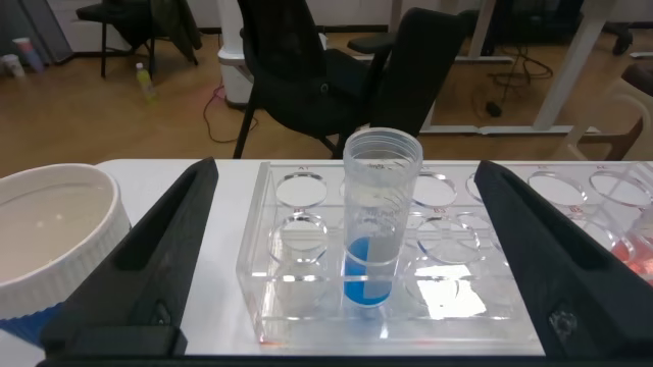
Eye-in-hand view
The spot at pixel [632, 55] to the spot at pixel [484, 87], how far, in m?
approx. 1.33 metres

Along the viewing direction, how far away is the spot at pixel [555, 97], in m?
approx. 1.48 metres

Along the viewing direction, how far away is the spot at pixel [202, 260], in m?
approx. 0.23 metres

